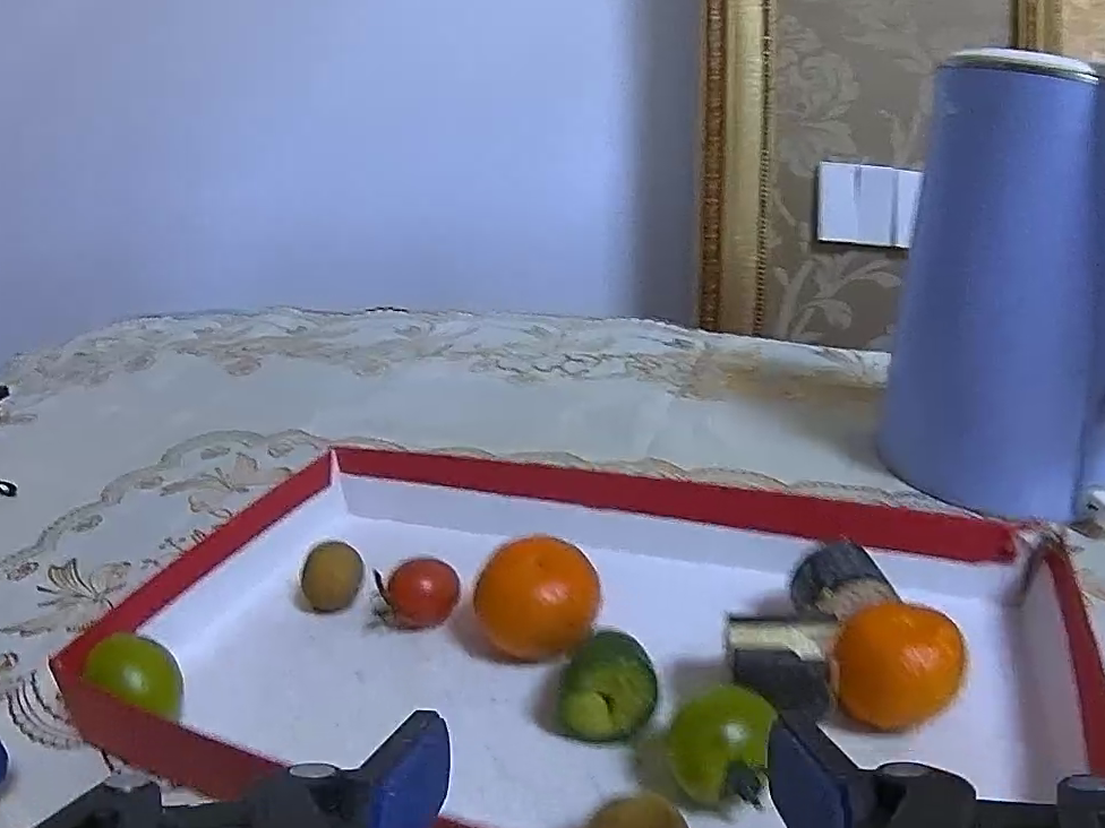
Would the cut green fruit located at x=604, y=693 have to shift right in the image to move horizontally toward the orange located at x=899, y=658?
yes
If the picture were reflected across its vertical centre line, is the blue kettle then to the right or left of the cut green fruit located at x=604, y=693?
left
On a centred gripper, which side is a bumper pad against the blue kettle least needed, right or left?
left
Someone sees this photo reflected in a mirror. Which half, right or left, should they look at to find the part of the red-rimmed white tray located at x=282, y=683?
right
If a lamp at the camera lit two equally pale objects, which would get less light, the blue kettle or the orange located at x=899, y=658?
the blue kettle
